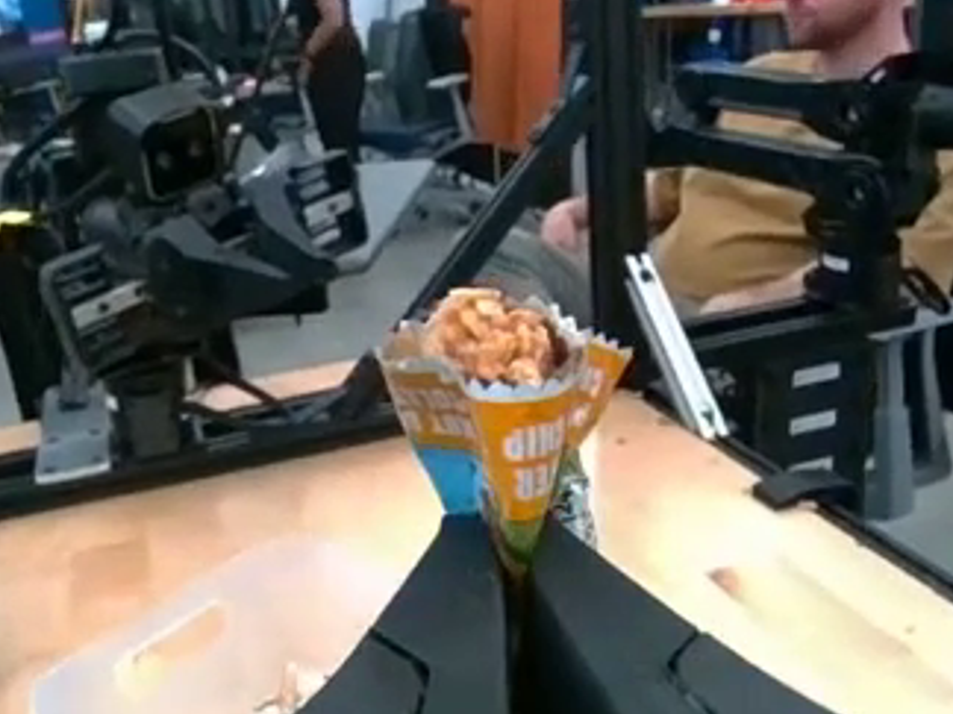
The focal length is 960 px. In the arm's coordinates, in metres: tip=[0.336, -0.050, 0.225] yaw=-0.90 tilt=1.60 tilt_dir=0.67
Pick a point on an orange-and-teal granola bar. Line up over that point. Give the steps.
Orange-and-teal granola bar: pixel (504, 415)
Spot straight below the gripper: (490, 542)
Gap right in the image: about 0.002 m
Gap up in the image: about -0.010 m, after correcting for the viewing angle (in raw pixels, the point is above the landing spot)
Image right, in the arm's axes = (cos(yaw), sin(yaw)) = (cos(-0.90), sin(-0.90)) = (0.622, -0.783)
Image up, in the arm's axes = (-sin(yaw), cos(yaw)) = (0.783, 0.622)
Move = gap right * image right + gap up * image up = 0.002 * (0.622, -0.783) + (-0.010) * (0.783, 0.622) = (-0.007, -0.008) m
Goal = tip + move = (0.336, -0.050) + (-0.007, -0.008) = (0.329, -0.058) m
Distance to move = sqrt((-0.007)^2 + (-0.008)^2) = 0.011 m
Already lined up (within 0.02 m)? 0.011 < 0.02, so yes
